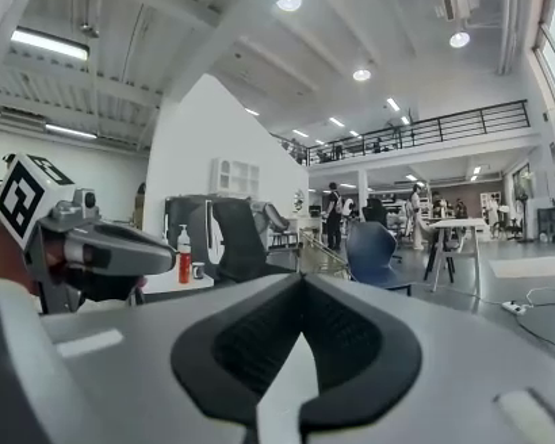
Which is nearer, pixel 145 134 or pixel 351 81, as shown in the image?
pixel 145 134

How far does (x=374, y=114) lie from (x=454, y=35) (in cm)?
409.4

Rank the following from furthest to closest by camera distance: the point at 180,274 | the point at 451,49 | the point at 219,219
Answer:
the point at 451,49
the point at 219,219
the point at 180,274

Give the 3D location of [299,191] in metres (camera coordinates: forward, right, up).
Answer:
(5.500, 0.605, 0.823)

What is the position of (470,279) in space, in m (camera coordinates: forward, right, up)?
(1.923, 2.333, -0.871)

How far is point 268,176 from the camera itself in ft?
15.358

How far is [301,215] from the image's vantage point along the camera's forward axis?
543.3 centimetres

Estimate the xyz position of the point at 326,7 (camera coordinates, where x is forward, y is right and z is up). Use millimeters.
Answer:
(3134, 1061, 5186)

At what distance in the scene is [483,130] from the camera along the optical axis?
330.1 centimetres

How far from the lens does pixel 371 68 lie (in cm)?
508.1

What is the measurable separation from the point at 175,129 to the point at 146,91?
2.799 ft

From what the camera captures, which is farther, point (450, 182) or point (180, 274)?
point (450, 182)

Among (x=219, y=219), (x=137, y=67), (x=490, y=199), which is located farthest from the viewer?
(x=490, y=199)

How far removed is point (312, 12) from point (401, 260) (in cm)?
616.0

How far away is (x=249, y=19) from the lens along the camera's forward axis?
105.1 cm

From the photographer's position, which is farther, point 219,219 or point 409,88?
point 409,88

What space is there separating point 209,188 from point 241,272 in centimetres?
269.6

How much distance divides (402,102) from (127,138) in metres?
8.325

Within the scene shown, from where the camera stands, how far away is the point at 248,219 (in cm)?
127.2

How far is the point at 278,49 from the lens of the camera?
15.716 ft

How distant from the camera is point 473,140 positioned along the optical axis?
3460mm

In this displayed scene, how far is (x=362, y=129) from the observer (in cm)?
688.2

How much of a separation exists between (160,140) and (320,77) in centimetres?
621.5
